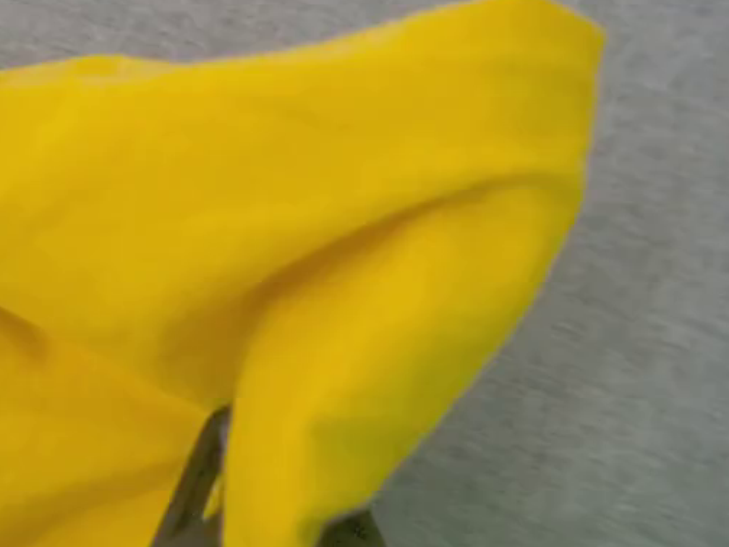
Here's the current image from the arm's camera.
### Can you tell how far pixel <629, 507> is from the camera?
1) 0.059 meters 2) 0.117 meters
2

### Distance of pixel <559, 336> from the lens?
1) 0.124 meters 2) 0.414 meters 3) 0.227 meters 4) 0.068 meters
1

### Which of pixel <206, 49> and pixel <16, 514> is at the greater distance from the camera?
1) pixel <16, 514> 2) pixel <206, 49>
2

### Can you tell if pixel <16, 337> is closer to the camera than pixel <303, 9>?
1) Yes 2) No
1

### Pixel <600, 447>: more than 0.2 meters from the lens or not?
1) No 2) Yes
1

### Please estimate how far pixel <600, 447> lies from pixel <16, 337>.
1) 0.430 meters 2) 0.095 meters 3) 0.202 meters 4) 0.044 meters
2

